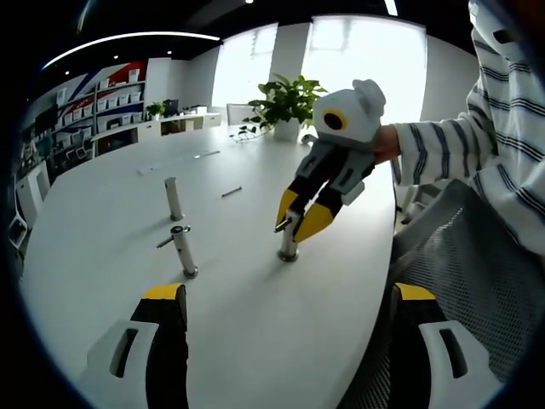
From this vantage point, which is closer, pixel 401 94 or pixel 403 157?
pixel 403 157

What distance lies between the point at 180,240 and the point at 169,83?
18.337 feet

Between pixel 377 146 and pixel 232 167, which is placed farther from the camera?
pixel 232 167

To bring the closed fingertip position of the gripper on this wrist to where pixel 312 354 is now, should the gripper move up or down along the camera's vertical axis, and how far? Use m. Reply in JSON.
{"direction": "down", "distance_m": 0.070}

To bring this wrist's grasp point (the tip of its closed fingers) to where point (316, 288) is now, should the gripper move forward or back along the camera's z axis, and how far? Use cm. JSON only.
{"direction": "forward", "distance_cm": 7.2}

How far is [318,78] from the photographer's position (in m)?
2.077

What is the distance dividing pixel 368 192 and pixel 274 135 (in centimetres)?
62.4

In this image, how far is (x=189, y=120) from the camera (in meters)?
2.811

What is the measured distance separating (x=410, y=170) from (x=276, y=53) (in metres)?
3.161

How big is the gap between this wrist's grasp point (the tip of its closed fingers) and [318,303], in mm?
75

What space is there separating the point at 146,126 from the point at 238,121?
1670mm

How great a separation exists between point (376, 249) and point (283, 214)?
164 mm

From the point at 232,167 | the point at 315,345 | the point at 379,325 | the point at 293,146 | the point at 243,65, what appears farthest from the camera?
the point at 243,65

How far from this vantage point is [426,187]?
1.073 m

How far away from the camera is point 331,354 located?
0.395 feet

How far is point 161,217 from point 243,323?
0.216 meters

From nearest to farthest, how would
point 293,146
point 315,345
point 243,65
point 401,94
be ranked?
point 315,345 < point 293,146 < point 401,94 < point 243,65

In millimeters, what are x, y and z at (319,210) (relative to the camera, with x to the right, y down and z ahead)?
(36, 2, 187)

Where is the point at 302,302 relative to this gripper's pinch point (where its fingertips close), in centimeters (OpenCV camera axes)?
(1.5, 3.9, 5.5)

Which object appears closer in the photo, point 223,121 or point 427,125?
point 427,125

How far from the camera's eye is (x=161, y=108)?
2.172 m

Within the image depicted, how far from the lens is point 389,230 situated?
30.5 cm

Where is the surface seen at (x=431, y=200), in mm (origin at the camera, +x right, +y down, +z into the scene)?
(1145, -65, 1078)

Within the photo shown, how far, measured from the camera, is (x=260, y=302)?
16.4cm

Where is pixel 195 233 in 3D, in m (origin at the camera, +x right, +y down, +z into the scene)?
(-0.127, 0.035, 0.232)

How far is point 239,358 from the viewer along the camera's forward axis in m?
0.110

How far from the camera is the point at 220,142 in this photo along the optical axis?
712 millimetres
